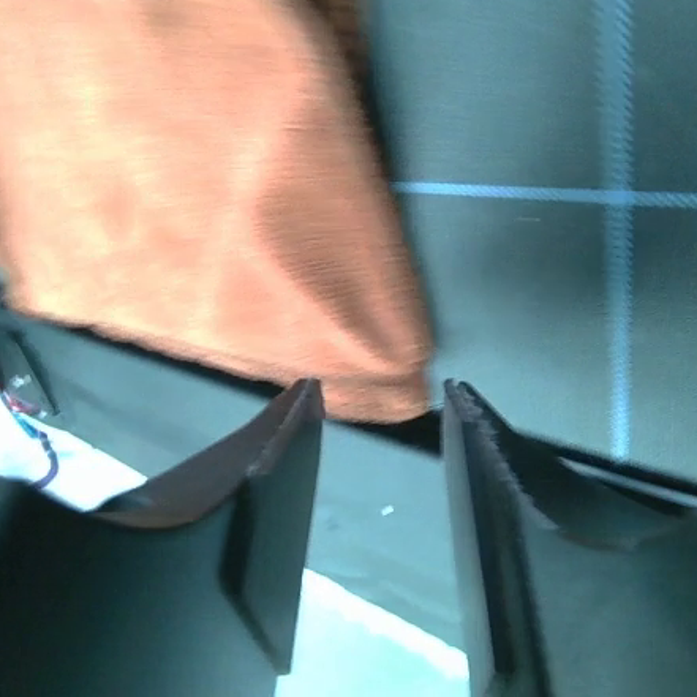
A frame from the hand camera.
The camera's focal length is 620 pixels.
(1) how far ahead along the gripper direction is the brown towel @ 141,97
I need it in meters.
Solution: 0.098 metres
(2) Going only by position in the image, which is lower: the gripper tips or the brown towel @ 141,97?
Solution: the gripper tips
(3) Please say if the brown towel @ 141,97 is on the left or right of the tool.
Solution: left
